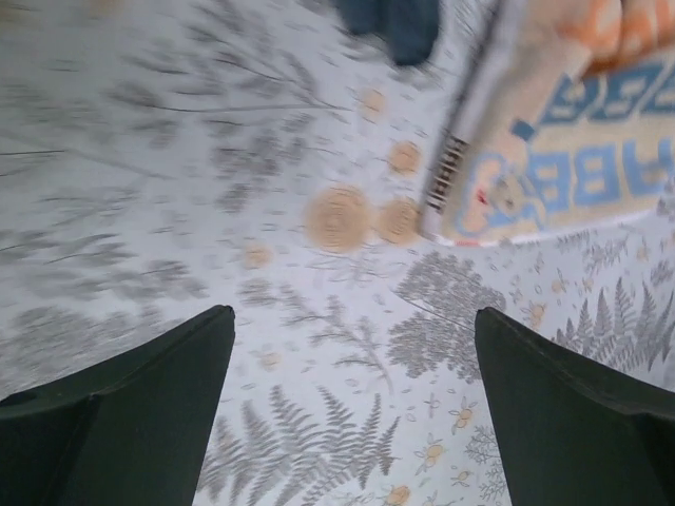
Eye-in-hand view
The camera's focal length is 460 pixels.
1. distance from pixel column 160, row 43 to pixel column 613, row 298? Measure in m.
0.377
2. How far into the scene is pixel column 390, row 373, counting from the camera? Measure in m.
0.313
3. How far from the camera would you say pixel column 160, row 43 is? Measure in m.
0.221
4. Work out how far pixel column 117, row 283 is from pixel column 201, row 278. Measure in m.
0.042
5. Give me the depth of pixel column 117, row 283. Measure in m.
0.242
